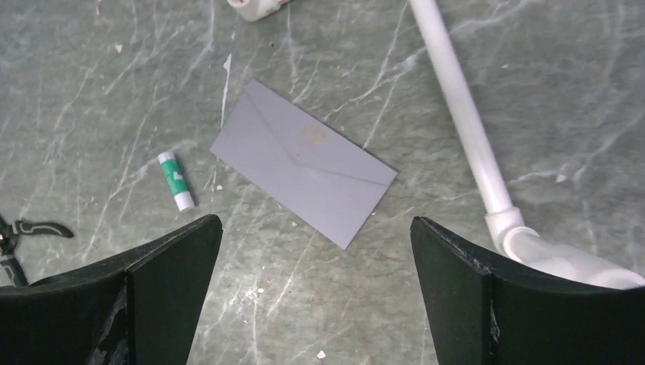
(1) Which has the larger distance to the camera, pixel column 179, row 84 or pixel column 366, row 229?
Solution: Between pixel column 179, row 84 and pixel column 366, row 229, the one lying at greater depth is pixel column 179, row 84.
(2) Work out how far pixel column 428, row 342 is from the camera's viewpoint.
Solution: The camera sees pixel column 428, row 342 at a depth of 0.372 m.
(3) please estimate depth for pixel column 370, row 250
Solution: Looking through the camera, pixel column 370, row 250 is about 0.388 m away.
